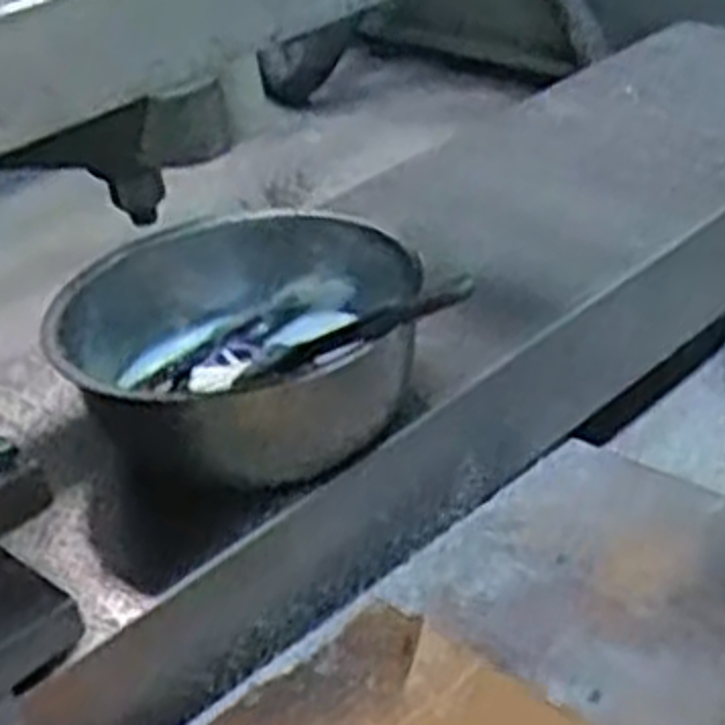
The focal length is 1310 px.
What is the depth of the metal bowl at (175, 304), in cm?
68.9
